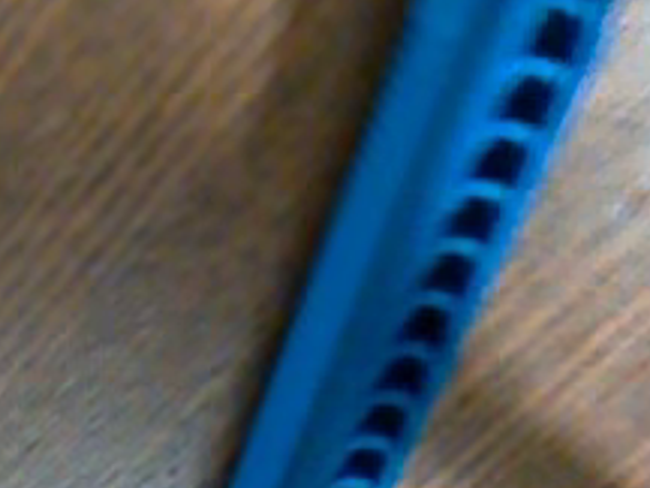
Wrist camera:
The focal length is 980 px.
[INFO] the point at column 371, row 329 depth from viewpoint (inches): 3
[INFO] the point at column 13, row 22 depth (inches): 3
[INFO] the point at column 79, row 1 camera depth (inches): 3
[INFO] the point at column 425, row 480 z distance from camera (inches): 4
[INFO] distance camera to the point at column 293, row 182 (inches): 3
